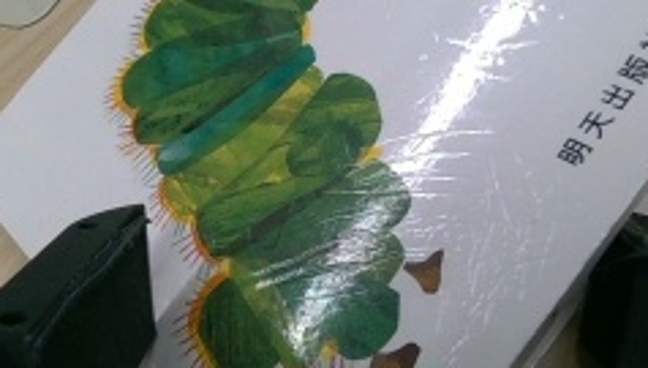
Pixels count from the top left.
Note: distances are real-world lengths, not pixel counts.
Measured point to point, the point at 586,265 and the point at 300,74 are 5.4 centimetres apart.
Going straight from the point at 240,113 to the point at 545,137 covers 4.9 centimetres.
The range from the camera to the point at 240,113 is 10.2 centimetres.
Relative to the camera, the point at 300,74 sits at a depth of 10.1 centimetres.
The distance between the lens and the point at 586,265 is 7.6 centimetres.
